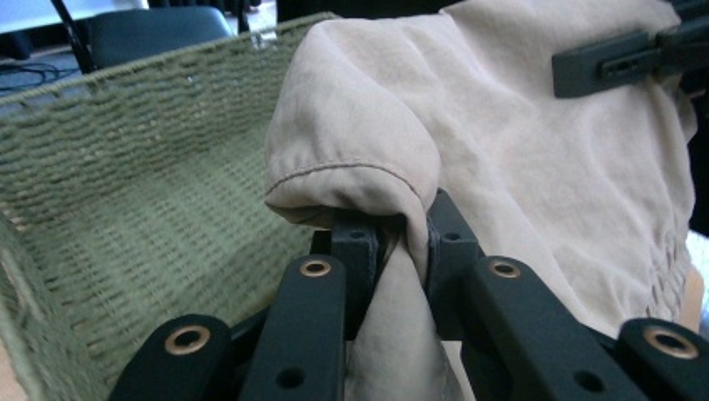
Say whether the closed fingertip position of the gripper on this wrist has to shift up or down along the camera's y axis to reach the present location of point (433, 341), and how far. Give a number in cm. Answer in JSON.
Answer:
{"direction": "down", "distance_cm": 2.3}

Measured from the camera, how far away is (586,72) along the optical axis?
17.8cm

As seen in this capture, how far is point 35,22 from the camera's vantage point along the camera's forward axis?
1.531m

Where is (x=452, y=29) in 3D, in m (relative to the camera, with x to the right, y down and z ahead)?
(0.050, -0.087, 0.184)

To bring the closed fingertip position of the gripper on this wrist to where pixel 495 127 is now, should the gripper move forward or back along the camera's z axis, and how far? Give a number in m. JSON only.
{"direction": "forward", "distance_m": 0.057}

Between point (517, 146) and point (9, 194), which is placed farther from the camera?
point (9, 194)

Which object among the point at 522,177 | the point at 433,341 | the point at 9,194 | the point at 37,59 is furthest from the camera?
the point at 37,59

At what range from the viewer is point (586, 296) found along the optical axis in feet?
0.482

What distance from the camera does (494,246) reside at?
0.432 feet

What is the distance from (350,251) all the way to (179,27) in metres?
1.221

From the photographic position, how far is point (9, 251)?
0.240 m

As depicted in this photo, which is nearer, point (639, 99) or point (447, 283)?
point (447, 283)

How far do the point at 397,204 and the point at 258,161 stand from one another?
35.1cm

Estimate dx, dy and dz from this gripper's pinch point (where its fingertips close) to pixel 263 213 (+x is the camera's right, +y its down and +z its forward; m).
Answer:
(-0.100, 0.005, 0.248)

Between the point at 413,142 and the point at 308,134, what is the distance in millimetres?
28

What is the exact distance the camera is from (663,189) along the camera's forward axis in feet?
0.613

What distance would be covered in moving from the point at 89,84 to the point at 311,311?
0.330 m

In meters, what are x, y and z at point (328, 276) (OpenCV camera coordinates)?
(-0.005, 0.015, 0.073)

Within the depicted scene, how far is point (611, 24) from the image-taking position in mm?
180

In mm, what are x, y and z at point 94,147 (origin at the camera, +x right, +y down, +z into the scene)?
(-230, -47, 319)

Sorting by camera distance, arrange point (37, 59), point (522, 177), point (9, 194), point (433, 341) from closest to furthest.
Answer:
point (433, 341), point (522, 177), point (9, 194), point (37, 59)

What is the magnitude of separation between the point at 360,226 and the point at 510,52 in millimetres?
151

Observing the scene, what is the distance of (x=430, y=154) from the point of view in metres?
0.100

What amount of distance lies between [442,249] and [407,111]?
0.153 feet

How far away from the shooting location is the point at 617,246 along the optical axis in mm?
171

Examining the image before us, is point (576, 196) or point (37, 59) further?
point (37, 59)

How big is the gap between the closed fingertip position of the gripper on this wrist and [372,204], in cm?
2.8
